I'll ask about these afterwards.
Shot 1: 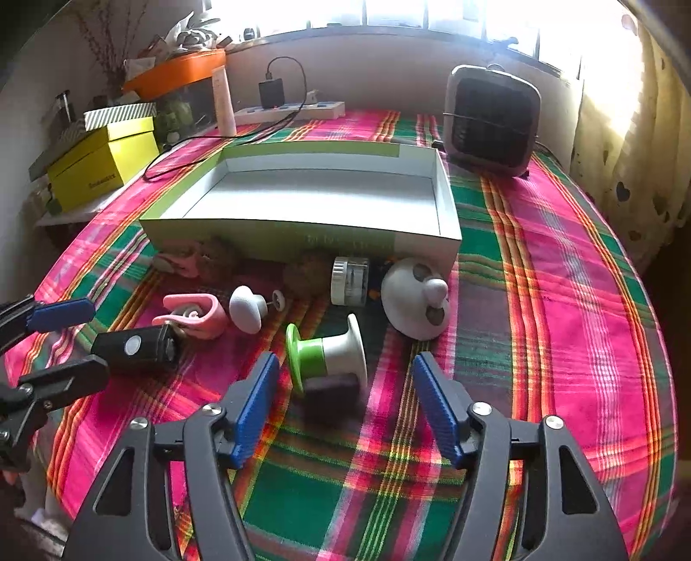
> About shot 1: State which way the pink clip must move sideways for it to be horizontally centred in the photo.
Right.
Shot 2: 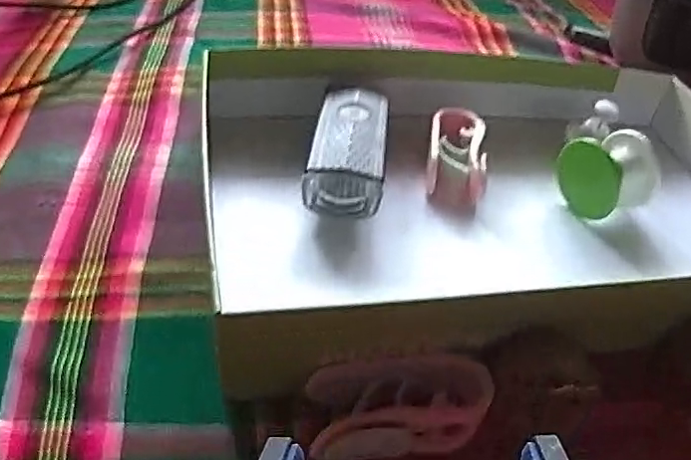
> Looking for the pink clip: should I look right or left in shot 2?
Right.
